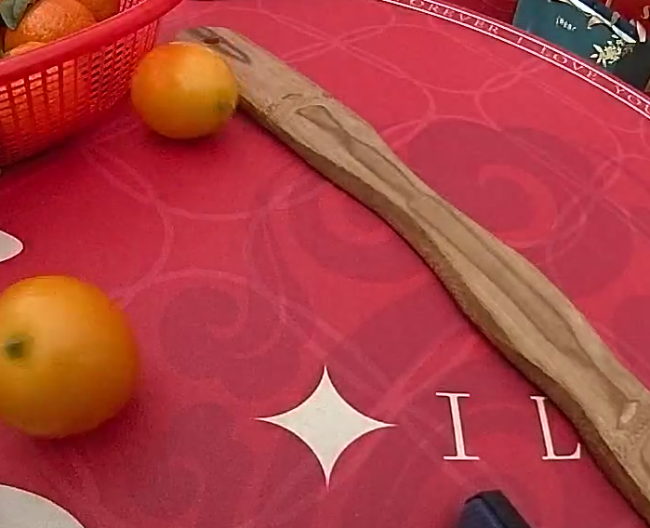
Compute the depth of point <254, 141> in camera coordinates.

~193 millimetres

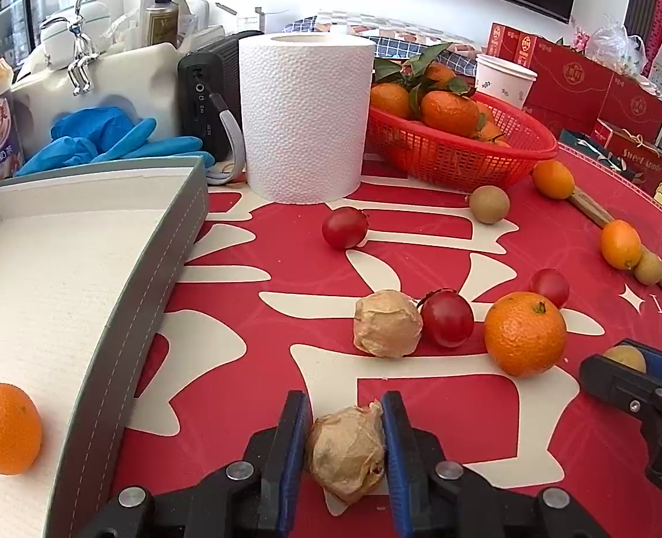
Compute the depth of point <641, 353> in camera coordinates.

~121 millimetres

